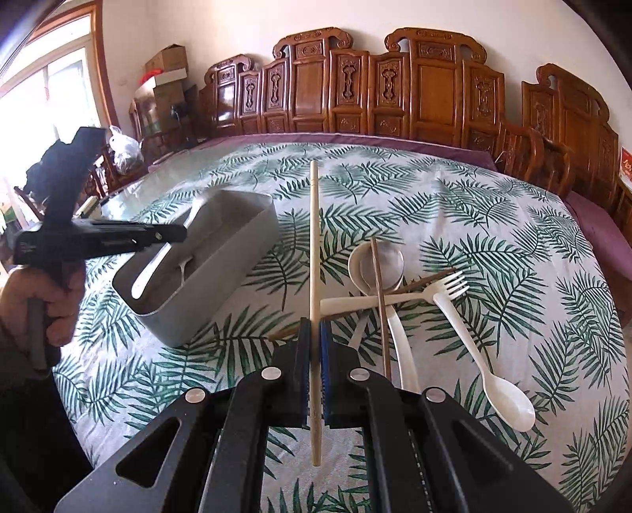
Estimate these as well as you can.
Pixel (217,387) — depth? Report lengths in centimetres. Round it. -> about 17 centimetres
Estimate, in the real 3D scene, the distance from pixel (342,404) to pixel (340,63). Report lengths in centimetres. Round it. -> about 145 centimetres
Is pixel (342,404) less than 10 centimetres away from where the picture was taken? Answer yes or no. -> yes
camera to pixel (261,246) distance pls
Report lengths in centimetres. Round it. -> about 28 centimetres
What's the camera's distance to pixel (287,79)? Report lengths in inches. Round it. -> about 45 inches
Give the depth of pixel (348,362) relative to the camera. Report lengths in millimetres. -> about 89 millimetres
